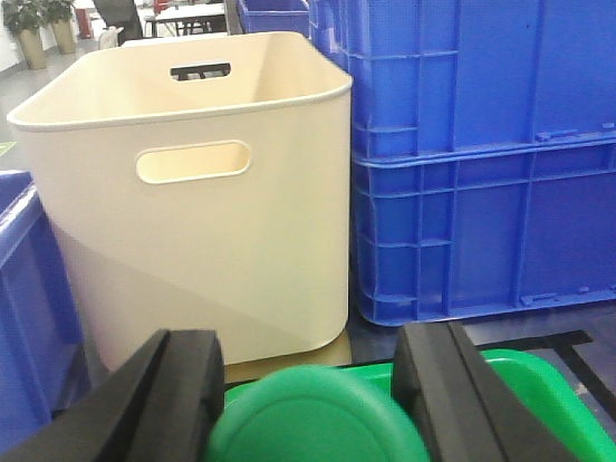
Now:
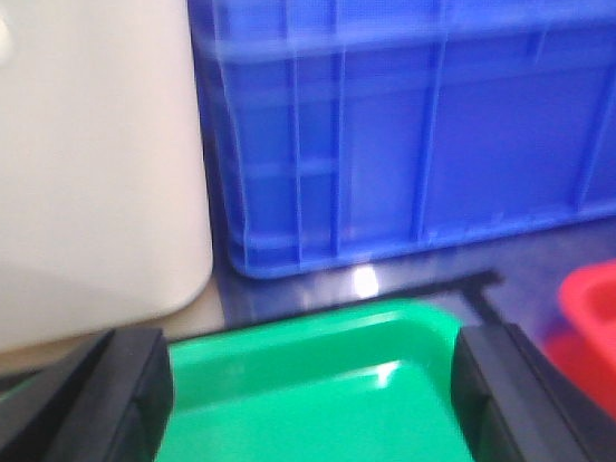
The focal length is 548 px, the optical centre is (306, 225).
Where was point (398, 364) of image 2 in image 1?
hidden
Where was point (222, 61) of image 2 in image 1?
[370, 166]
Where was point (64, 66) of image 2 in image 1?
[277, 175]
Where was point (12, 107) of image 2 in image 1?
[243, 200]
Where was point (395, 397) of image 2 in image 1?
hidden
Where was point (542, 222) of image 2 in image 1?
out of view
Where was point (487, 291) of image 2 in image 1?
[576, 347]
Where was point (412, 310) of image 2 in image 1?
[511, 357]
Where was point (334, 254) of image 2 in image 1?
[445, 312]
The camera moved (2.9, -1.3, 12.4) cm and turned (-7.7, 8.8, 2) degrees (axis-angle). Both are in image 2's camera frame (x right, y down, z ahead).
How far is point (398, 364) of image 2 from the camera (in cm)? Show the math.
In image 1: hidden, so can't triangulate
Estimated depth ≈ 32.4 cm
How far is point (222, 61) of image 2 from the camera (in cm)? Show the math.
In image 1: (370, 166)
Lens distortion: small
With the camera's turn undone = (370, 166) rotated by (7.7, -8.8, -2) degrees = (283, 90)
Shift in x = 283 - 222 = 61 px
Pixels from centre = 283 - 306 = -23 px
Depth = (focal length * move right - pixels from centre * move ahead) / shift = (548 * 2.9 - (-23) * 12.4) / 61 = (1589.2 - (-285.2)) / 61 = 1874.4 / 61 = 30.7 cm
